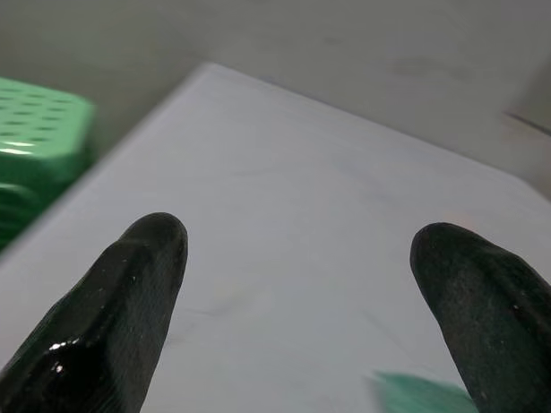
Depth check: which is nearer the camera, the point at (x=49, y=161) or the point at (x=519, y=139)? the point at (x=49, y=161)
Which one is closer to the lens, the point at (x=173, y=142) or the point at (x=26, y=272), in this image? the point at (x=26, y=272)
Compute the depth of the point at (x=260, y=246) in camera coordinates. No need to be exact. 251 millimetres
